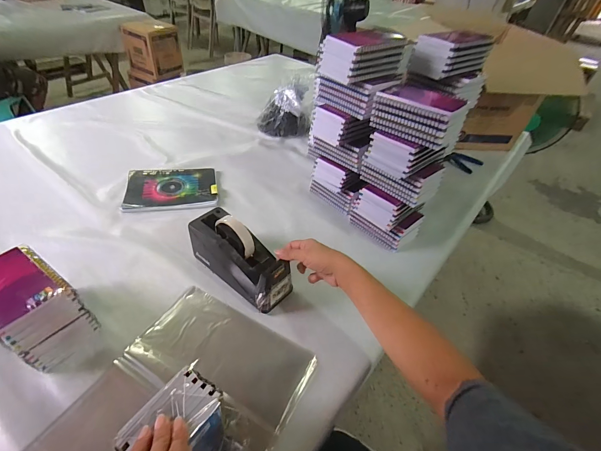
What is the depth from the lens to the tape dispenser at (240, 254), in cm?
54.6
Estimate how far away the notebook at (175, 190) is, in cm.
77.0
